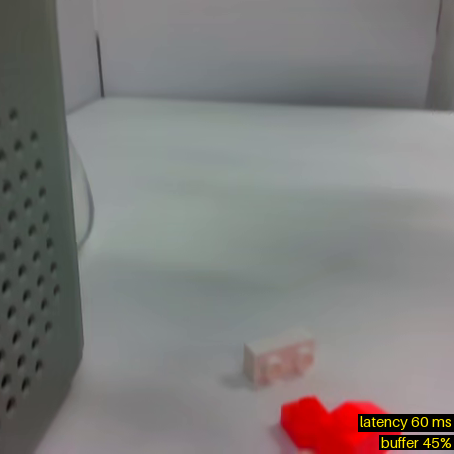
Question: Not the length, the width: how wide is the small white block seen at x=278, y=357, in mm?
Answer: Around 20 mm.

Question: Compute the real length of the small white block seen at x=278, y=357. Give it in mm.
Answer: Around 33 mm.

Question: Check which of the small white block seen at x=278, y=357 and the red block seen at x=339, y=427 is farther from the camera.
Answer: The small white block.

